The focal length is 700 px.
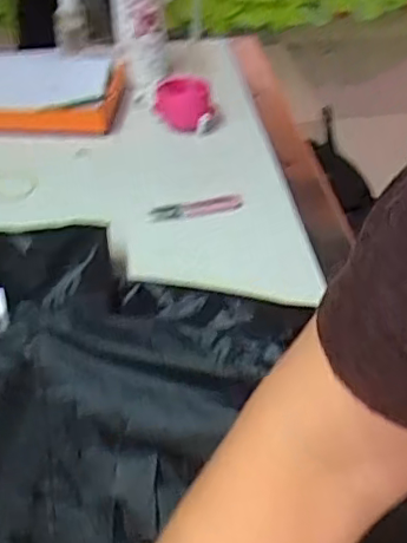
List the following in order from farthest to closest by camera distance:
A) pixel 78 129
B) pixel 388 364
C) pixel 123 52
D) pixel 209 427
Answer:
pixel 123 52, pixel 78 129, pixel 209 427, pixel 388 364

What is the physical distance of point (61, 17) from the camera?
1034 mm

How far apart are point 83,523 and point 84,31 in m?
0.810

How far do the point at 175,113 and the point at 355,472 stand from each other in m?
0.702

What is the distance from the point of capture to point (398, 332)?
0.265 m

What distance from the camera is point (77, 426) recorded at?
536 millimetres

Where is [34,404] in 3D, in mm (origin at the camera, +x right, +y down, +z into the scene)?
(-137, 108, 557)

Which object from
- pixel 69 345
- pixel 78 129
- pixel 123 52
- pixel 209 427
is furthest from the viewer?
pixel 123 52

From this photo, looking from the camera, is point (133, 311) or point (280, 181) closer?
point (133, 311)

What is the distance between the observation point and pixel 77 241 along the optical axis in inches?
25.81

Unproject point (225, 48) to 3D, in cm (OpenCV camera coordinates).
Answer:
(3.6, -35.4, 114.7)

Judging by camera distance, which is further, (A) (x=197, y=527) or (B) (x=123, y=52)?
(B) (x=123, y=52)

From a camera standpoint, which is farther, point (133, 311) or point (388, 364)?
point (133, 311)

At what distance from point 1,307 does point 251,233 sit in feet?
1.547

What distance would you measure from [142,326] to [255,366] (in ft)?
0.342

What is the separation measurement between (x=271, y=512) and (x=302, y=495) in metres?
0.015

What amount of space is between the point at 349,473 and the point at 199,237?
2.328ft

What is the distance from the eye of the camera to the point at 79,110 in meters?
0.914

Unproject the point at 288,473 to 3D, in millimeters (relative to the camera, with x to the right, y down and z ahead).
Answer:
(36, 86, 289)

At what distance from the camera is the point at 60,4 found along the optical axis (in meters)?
1.029

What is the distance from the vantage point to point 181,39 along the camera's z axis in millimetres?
1153

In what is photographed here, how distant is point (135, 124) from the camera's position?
37.20 inches

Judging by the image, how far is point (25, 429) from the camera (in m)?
0.540
